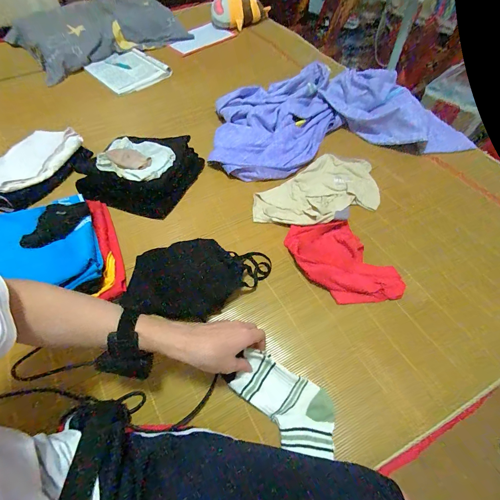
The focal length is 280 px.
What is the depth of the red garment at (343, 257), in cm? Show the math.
Opposite edges: (294, 225), (375, 302)
Physical span ≈ 22.3 cm
Span in the image = √((375 - 294)² + (302 - 225)²) = 112 px
Distance = focal length × physical span / span in the image = 280 × 22.3 / 112 = 55.8 cm
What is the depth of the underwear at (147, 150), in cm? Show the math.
Opposite edges: (99, 153), (171, 166)
Physical span ≈ 17.7 cm
Span in the image = √((171 - 99)² + (166 - 153)²) = 73 px
Distance = focal length × physical span / span in the image = 280 × 17.7 / 73 = 67.9 cm
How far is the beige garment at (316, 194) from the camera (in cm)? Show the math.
Opposite edges: (252, 207), (378, 187)
Physical span ≈ 30.4 cm
Span in the image = √((378 - 252)² + (207 - 187)²) = 128 px
Distance = focal length × physical span / span in the image = 280 × 30.4 / 128 = 66.5 cm
